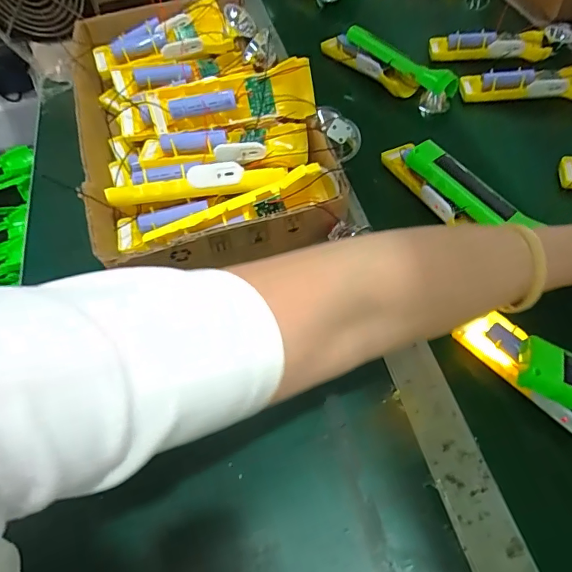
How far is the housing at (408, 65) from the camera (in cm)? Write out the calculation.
Endpoints: (346, 35), (457, 90)
Physical size ≈ 16.3 cm
Apparent size = √((457 − 346)² + (90 − 35)²) = 124 px
Focal length ≈ 440 px
Distance = focal length × physical size / apparent size = 440 × 16.3 / 124 = 57.8 cm
